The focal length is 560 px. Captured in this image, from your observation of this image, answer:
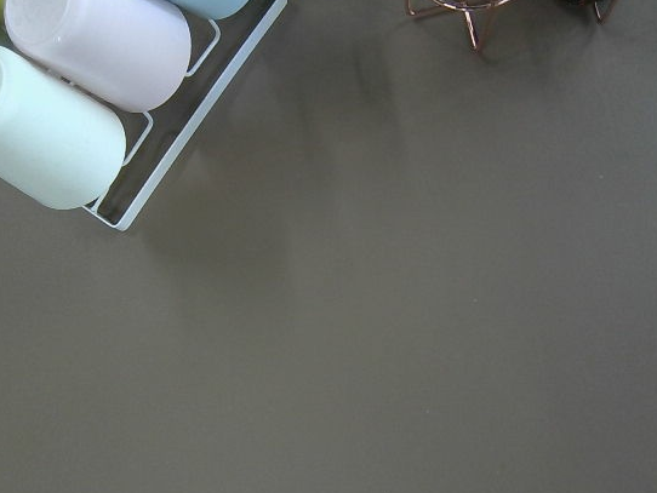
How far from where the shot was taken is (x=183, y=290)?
421mm

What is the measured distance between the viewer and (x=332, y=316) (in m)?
0.401

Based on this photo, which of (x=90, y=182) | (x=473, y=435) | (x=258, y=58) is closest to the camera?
(x=90, y=182)

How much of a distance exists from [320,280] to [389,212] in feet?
0.230

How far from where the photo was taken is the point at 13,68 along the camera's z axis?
0.286m

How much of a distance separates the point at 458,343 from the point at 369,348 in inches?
2.42

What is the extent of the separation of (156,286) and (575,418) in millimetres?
307

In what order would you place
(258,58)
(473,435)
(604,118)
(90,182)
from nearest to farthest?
(90,182) → (473,435) → (604,118) → (258,58)

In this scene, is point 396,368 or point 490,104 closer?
point 396,368

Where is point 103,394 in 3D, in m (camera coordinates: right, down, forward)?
(-0.167, 0.110, 0.414)

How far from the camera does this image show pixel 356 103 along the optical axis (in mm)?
428

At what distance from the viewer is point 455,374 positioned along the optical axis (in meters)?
0.382

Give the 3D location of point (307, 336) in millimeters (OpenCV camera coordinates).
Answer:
(-15, 64, 401)

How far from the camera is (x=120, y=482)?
400 mm

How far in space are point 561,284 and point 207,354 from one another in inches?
9.97

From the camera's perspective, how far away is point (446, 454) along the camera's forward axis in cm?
37.3

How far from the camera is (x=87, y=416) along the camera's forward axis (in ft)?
1.354

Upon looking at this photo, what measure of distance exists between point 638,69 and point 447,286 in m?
0.205

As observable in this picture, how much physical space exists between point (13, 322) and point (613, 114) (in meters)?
0.472

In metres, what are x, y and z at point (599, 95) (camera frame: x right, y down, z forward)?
(0.192, -0.107, 0.403)

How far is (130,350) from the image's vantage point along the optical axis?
418mm

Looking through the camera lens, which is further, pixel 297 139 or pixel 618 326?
pixel 297 139
